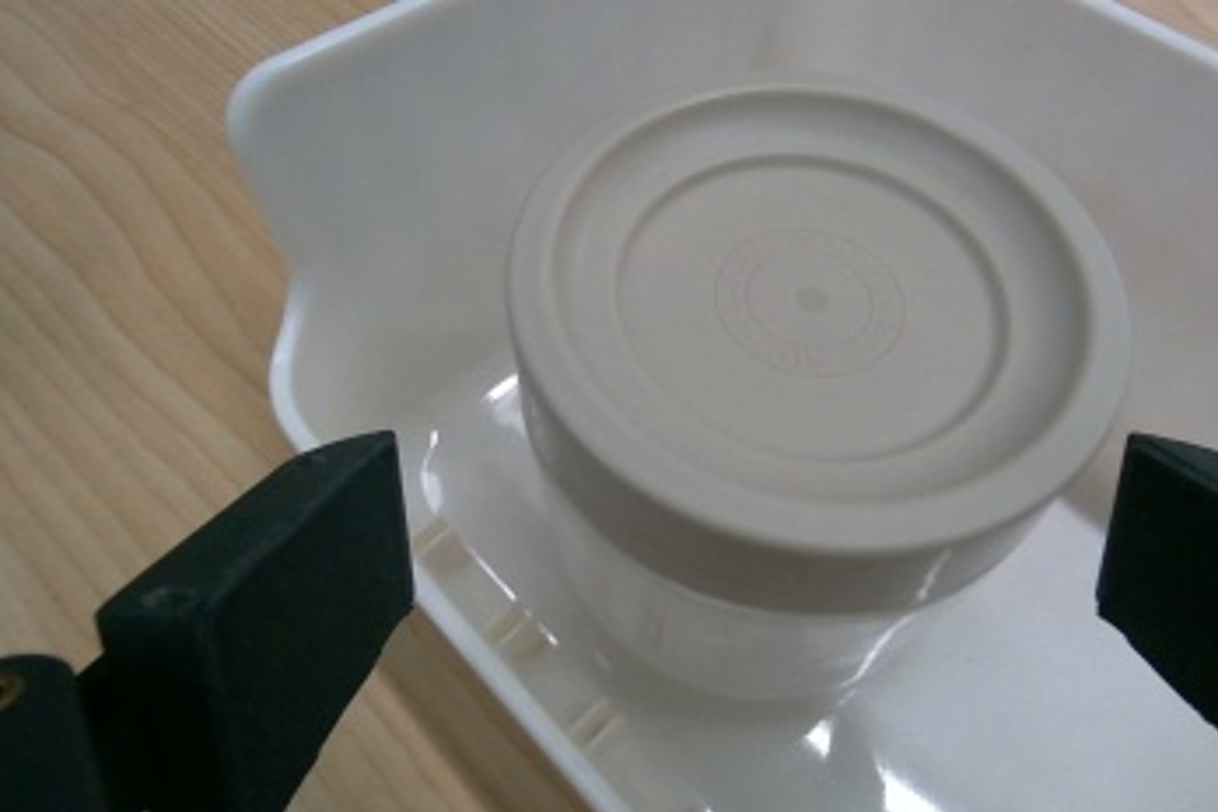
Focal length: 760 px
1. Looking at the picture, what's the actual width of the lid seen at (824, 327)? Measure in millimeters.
76 millimeters.
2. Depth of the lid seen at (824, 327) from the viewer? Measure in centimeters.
10.0 centimeters.
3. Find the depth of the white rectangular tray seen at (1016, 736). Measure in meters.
0.152 meters.
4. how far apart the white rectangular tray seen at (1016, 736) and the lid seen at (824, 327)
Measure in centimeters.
10.4 centimeters.
